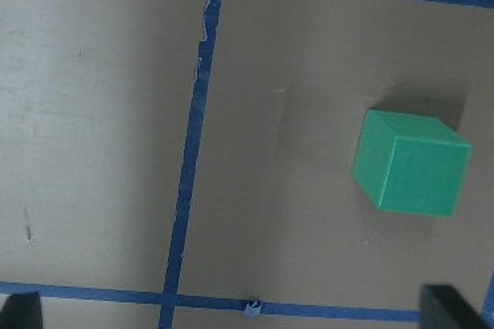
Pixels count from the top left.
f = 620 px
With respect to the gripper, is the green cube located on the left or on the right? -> I'm going with right.
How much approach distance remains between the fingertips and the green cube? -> It's 21.0 cm.
